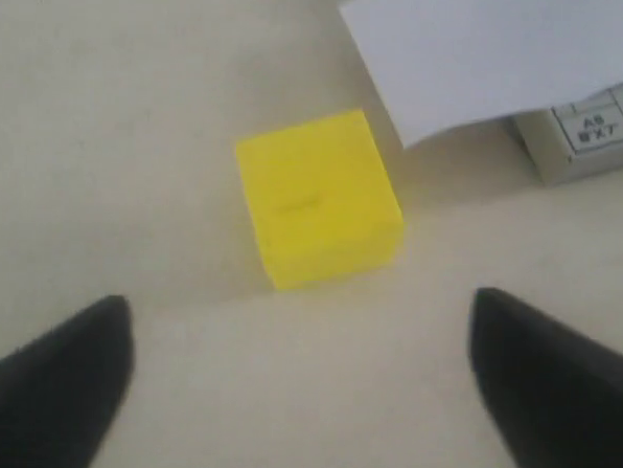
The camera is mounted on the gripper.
Input: Depth reading at the surface at (58, 199) in inches?
Output: 10.7
Input: how far away is the surface at (73, 231) from the surface at (58, 199)
Answer in inches.
Output: 0.9
Input: So how far away from us is the surface at (73, 231) in this picture in inches?
Output: 10.4
